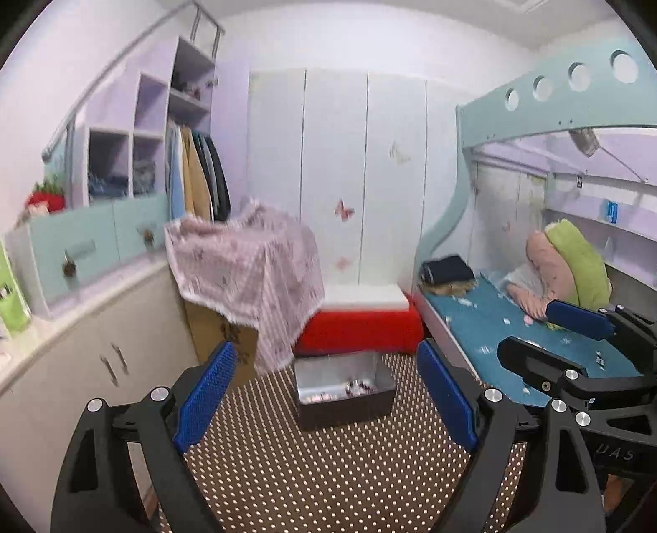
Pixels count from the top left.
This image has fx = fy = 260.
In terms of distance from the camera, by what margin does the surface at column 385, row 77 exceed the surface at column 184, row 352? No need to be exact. 1 foot
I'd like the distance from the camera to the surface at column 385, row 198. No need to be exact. 5 feet
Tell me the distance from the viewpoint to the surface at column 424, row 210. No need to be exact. 5 feet
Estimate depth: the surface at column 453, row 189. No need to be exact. 5 feet
